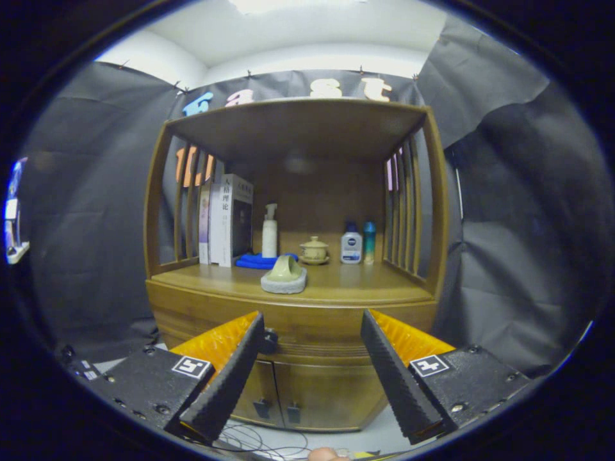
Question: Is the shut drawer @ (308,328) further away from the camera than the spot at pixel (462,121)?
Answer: no

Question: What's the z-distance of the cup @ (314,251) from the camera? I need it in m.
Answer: 0.555

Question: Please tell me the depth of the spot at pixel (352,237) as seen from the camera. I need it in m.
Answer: 0.577

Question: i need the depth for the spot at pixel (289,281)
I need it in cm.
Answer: 31.9

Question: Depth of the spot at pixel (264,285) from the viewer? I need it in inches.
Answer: 12.6

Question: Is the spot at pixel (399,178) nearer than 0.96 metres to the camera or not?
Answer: yes

